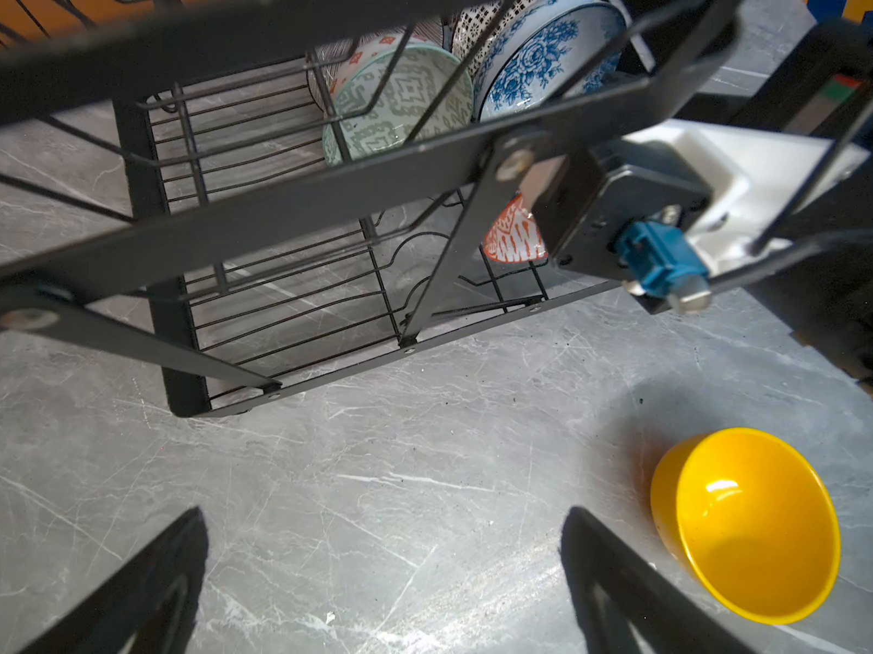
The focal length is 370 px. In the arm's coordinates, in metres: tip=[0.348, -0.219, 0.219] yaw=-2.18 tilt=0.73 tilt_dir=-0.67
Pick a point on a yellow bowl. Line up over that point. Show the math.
Yellow bowl: pixel (750, 524)
Where the gripper would land: (370, 459)
Gap right in the image ≈ 0.285 m
Gap up in the image ≈ -0.044 m
Image right, in the arm's axes = (cos(yaw), sin(yaw)) = (cos(-2.18), sin(-2.18)) = (-0.572, -0.820)
Image up, in the arm's axes = (-sin(yaw), cos(yaw)) = (0.820, -0.572)
Move = gap right × image right + gap up × image up = 0.285 × (-0.572, -0.820) + (-0.044) × (0.820, -0.572) = (-0.199, -0.209) m
Target = tip + move = (0.348, -0.219) + (-0.199, -0.209) = (0.149, -0.428) m
Length of the move = √((-0.199)² + (-0.209)²) = 0.289 m
Lined up already (within 0.02 m)? 0.289 ≥ 0.02, so no
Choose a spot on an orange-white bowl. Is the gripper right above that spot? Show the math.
Orange-white bowl: pixel (513, 238)
Where the gripper would land: (370, 459)
Gap right in the image ≈ 0.093 m
Gap up in the image ≈ 0.138 m
Image right, in the arm's axes = (cos(yaw), sin(yaw)) = (cos(-2.18), sin(-2.18)) = (-0.572, -0.820)
Image up, in the arm's axes = (-sin(yaw), cos(yaw)) = (0.820, -0.572)
Move = gap right × image right + gap up × image up = 0.093 × (-0.572, -0.820) + 0.138 × (0.820, -0.572) = (0.060, -0.155) m
Target = tip + move = (0.348, -0.219) + (0.060, -0.155) = (0.408, -0.374) m
Length of the move = √(0.060² + (-0.155)²) = 0.166 m
Lined up (within 0.02 m)? 0.166 ≥ 0.02, so no
